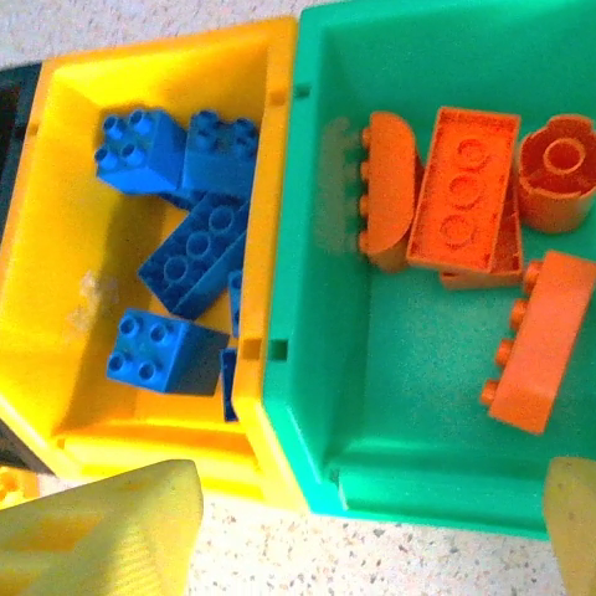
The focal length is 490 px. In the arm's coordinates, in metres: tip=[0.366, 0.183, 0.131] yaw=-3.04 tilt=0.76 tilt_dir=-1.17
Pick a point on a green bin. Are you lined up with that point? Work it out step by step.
Green bin: pixel (412, 373)
Spot straight below the gripper: (436, 458)
Error right in the picture ≈ -0.013 m
Error up in the picture ≈ 0.034 m
Picture right, in the arm's axes = (cos(yaw), sin(yaw)) = (cos(-3.04), sin(-3.04)) = (-0.995, -0.101)
Picture up, in the arm's axes = (-sin(yaw), cos(yaw)) = (0.101, -0.995)
Move = error right × picture right + error up × picture up = -0.013 × (-0.995, -0.101) + 0.034 × (0.101, -0.995) = (0.016, -0.033) m
Target = tip + move = (0.366, 0.183) + (0.016, -0.033) = (0.382, 0.150) m
Distance to move = √(0.016² + (-0.033)²) = 0.037 m
Lined up (within 0.02 m)? 0.037 ≥ 0.02, so no
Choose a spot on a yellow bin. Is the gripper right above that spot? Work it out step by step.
Yellow bin: pixel (127, 73)
Spot straight below the gripper: (436, 458)
Error right in the picture ≈ -0.113 m
Error up in the picture ≈ 0.153 m
Picture right, in the arm's axes = (cos(yaw), sin(yaw)) = (cos(-3.04), sin(-3.04)) = (-0.995, -0.101)
Picture up, in the arm's axes = (-sin(yaw), cos(yaw)) = (0.101, -0.995)
Move = error right × picture right + error up × picture up = -0.113 × (-0.995, -0.101) + 0.153 × (0.101, -0.995) = (0.128, -0.141) m
Target = tip + move = (0.366, 0.183) + (0.128, -0.141) = (0.494, 0.042) m
Distance to move = √(0.128² + (-0.141)²) = 0.190 m
Lined up (within 0.02 m)? 0.190 ≥ 0.02, so no
